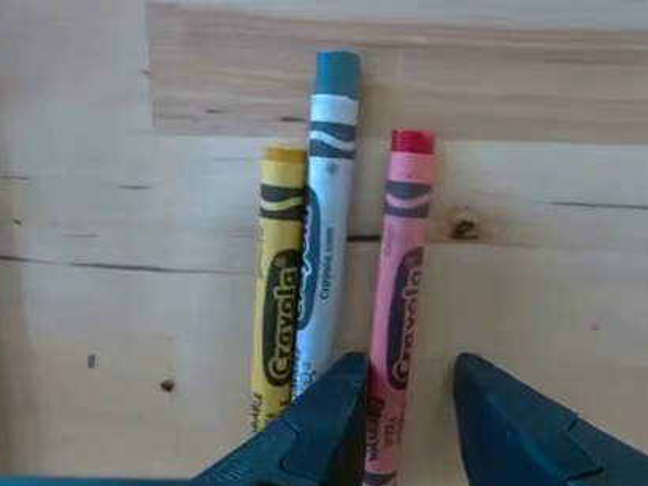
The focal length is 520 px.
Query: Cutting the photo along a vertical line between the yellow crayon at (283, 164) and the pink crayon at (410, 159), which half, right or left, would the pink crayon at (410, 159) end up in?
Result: Right
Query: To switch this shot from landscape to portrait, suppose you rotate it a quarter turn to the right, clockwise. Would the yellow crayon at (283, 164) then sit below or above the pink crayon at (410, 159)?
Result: Above
